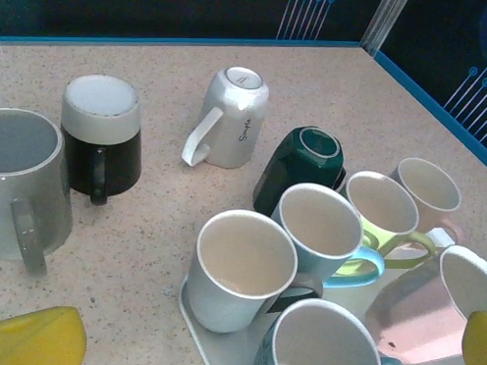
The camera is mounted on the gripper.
How far does the pink mug near [416, 320] lie from the point of view of this shot? In inches, please. Round it. Write numbers in words. Eleven inches.
does the gripper need to shift right to line up with the pink mug near [416, 320]
Write 1 for yes and 0 for no. 1
